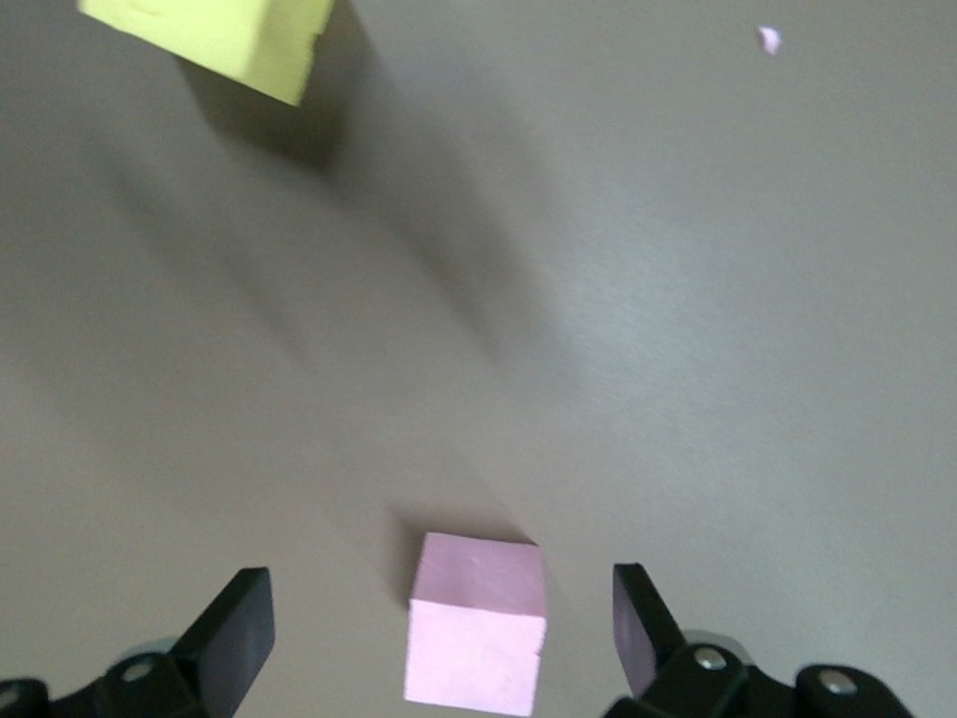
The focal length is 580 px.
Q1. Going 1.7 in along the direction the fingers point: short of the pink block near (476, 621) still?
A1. yes

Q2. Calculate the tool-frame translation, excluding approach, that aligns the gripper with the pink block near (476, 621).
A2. right 0.4 in / down 3.0 in

